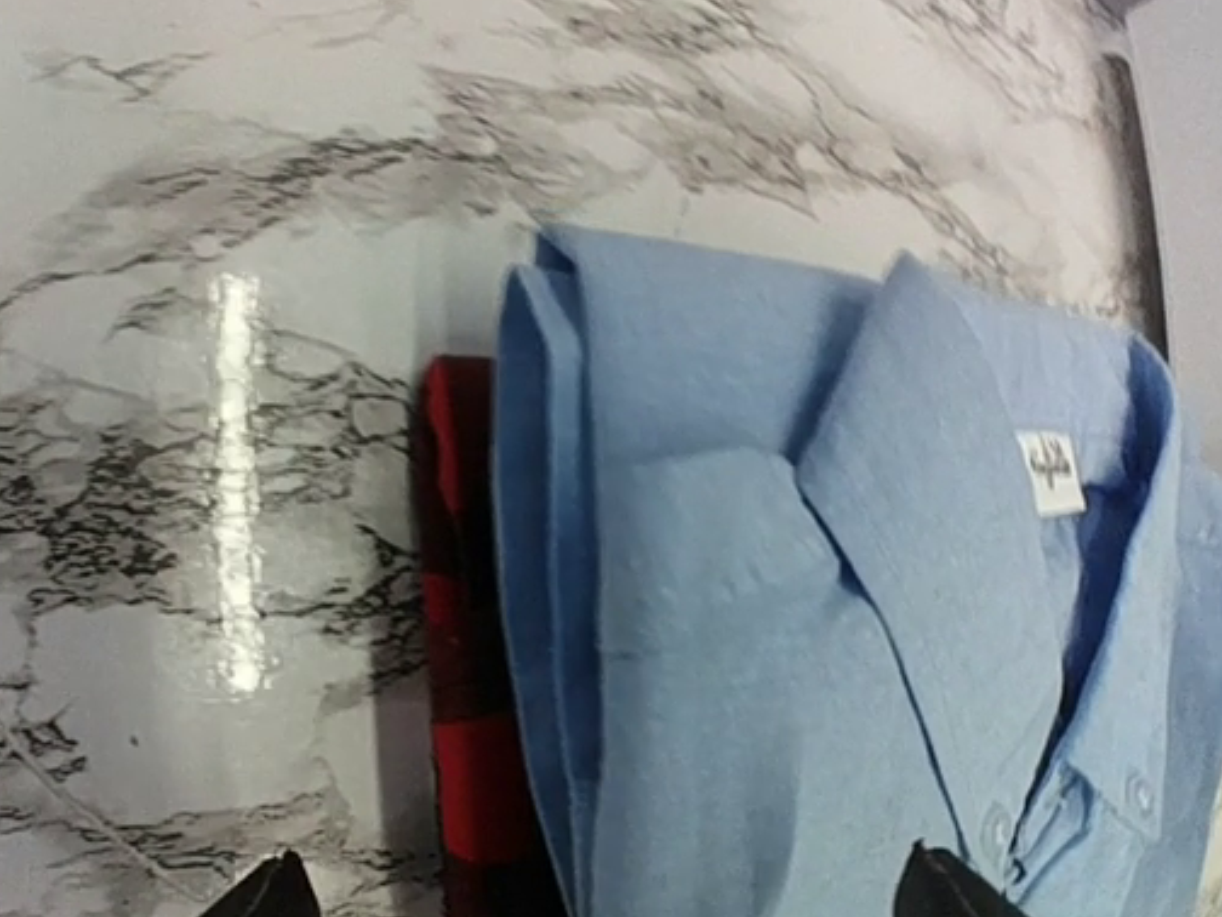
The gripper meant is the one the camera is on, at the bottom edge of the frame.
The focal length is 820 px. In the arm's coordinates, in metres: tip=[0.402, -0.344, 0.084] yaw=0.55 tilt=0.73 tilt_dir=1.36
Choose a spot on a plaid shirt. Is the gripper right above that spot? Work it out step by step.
Plaid shirt: at (495, 811)
Going straight down, the gripper lands at: (482, 821)
Error right in the image ≈ 0.002 m
Error up in the image ≈ 0.002 m
Image right, in the arm's axes = (cos(yaw), sin(yaw)) = (cos(0.55), sin(0.55)) = (0.853, 0.523)
Image up, in the arm's axes = (-sin(yaw), cos(yaw)) = (-0.523, 0.853)
Move = error right × image right + error up × image up = 0.002 × (0.853, 0.523) + 0.002 × (-0.523, 0.853) = (0.001, 0.003) m
Goal = tip + move = (0.402, -0.344) + (0.001, 0.003) = (0.403, -0.341) m
Distance to move = √(0.001² + 0.003²) = 0.003 m
Lined up (within 0.02 m)? 0.003 < 0.02, so yes
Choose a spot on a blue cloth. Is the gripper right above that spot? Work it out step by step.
Blue cloth: at (813, 648)
Going straight down, the gripper lands at: (482, 821)
Error right in the image ≈ 0.038 m
Error up in the image ≈ 0.029 m
Image right, in the arm's axes = (cos(yaw), sin(yaw)) = (cos(0.55), sin(0.55)) = (0.853, 0.523)
Image up, in the arm's axes = (-sin(yaw), cos(yaw)) = (-0.523, 0.853)
Move = error right × image right + error up × image up = 0.038 × (0.853, 0.523) + 0.029 × (-0.523, 0.853) = (0.017, 0.045) m
Goal = tip + move = (0.402, -0.344) + (0.017, 0.045) = (0.419, -0.299) m
Distance to move = √(0.017² + 0.045²) = 0.048 m
Lined up (within 0.02 m)? 0.048 ≥ 0.02, so no
